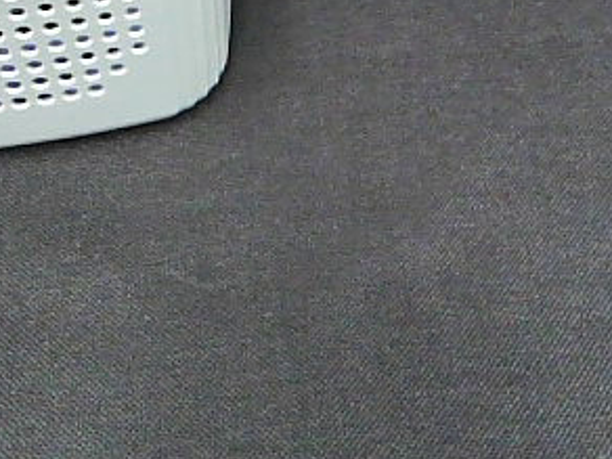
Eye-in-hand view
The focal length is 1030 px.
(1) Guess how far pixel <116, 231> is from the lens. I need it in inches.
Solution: approximately 16.1in
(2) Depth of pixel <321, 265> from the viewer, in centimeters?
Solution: approximately 40.0cm
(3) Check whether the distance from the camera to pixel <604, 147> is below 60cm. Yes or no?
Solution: yes
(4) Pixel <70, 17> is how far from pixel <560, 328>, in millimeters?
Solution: approximately 210mm
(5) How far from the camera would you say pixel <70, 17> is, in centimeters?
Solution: approximately 36.4cm
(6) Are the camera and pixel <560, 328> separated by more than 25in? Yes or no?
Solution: no
